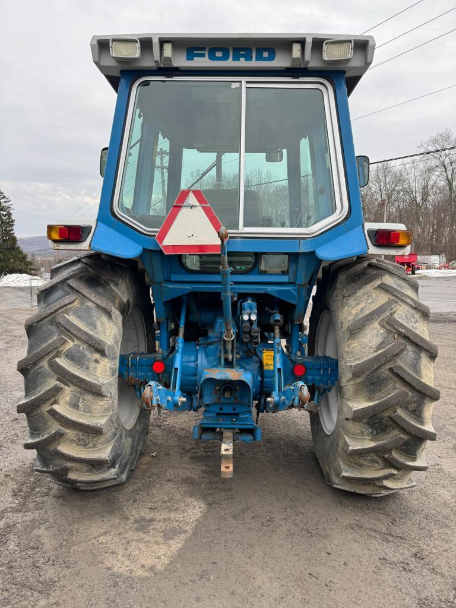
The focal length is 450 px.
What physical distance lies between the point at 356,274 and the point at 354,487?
1.27 metres

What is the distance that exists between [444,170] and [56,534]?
47830mm

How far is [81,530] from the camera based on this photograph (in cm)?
251

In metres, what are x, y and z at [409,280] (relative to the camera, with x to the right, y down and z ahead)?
(1.15, -0.15, 2.85)

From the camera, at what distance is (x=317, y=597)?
203 centimetres

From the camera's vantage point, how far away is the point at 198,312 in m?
3.38

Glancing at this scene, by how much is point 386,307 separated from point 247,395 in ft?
3.16

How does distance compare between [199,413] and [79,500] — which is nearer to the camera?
[79,500]

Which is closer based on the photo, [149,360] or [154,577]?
[154,577]

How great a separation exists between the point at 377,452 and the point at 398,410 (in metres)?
0.26

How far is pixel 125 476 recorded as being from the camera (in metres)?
2.70

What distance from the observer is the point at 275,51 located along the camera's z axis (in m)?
2.82

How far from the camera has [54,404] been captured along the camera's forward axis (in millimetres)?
2346

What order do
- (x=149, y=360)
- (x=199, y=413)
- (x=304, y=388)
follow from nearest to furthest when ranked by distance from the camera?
1. (x=304, y=388)
2. (x=149, y=360)
3. (x=199, y=413)

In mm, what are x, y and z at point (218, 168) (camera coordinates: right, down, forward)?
(-62, -905, 3014)

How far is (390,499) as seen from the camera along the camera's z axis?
2877 millimetres

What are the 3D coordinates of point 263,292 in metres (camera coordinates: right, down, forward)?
(0.23, -0.08, 2.96)

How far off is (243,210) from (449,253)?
4443cm

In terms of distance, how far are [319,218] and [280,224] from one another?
0.85 feet

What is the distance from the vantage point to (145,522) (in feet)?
8.54

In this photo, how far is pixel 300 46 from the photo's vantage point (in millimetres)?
2756

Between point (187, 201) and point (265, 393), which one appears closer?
point (187, 201)

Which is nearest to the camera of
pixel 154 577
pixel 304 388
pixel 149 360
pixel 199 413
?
pixel 154 577
